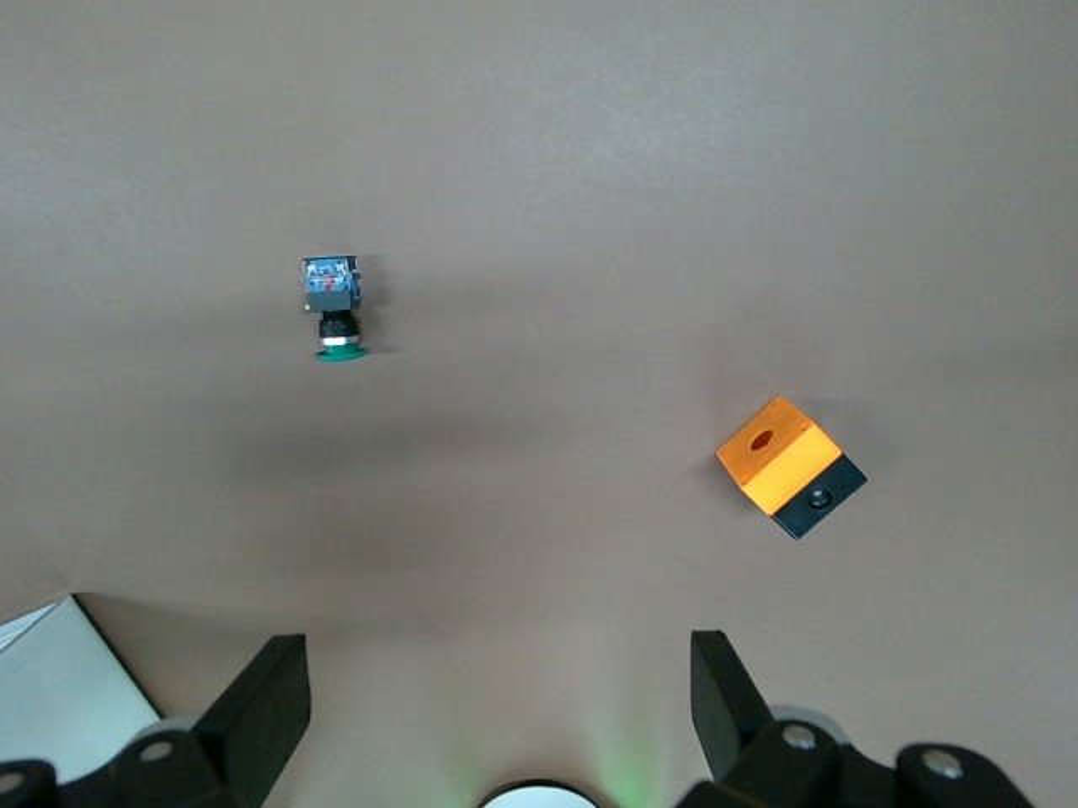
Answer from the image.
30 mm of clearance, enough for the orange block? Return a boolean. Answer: false
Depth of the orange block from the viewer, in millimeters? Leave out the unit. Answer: 478
